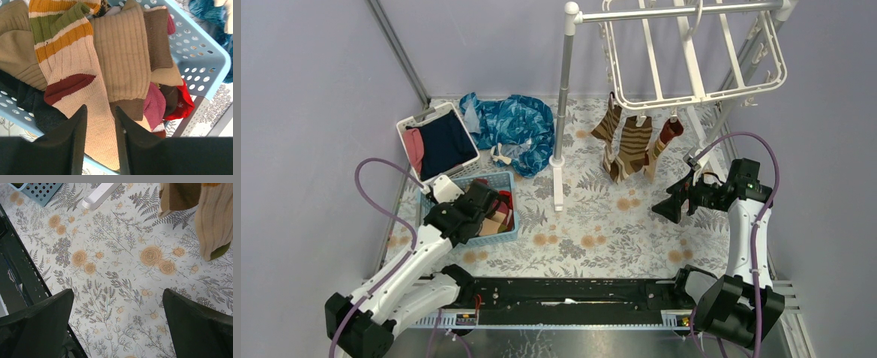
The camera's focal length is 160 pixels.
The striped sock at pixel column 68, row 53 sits 172 millimeters from the camera.
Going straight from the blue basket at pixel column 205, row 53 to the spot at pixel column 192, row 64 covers 34 millimeters.
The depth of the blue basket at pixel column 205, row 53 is 231 millimeters.
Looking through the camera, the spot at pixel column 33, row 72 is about 186 millimeters away.
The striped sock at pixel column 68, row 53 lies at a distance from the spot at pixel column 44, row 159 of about 141 millimeters.
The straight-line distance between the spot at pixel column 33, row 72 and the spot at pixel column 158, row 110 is 164 millimeters.
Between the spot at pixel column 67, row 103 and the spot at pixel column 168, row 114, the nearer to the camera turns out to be the spot at pixel column 67, row 103.
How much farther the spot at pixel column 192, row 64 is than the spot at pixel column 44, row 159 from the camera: 216 millimeters.
